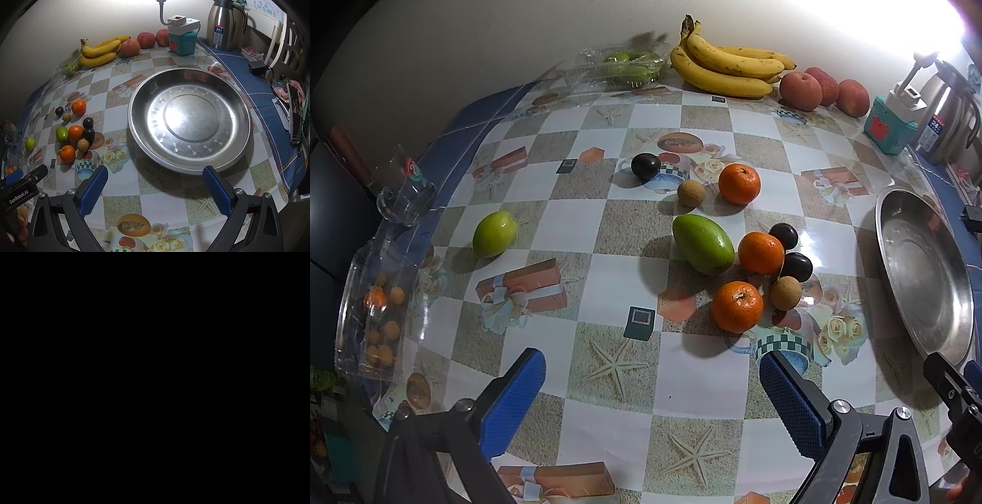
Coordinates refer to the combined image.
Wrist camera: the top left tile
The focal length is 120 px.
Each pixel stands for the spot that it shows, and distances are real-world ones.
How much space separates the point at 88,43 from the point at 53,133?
0.415 meters

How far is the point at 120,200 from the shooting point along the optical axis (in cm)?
16.5

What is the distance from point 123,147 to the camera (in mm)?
207

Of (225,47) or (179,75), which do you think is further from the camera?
(225,47)

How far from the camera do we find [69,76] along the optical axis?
373 millimetres

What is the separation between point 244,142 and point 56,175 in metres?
0.383

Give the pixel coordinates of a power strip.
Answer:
(188, 26)

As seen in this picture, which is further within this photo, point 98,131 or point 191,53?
point 191,53

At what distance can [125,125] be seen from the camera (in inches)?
9.00

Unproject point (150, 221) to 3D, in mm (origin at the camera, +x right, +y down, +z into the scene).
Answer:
(-5, 133, 143)

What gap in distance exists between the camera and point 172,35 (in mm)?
282

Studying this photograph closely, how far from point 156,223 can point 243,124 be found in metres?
0.227

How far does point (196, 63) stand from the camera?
302 mm

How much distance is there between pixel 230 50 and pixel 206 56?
0.195 m

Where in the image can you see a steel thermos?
(223, 24)

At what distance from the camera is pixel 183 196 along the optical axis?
0.522ft

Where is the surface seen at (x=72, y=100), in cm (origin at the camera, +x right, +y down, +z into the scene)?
(-25.1, -10.1, 29.4)

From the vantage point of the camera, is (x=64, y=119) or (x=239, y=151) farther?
(x=64, y=119)

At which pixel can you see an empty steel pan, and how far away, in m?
(190,118), 0.220 m

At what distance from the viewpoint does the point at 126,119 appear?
235mm
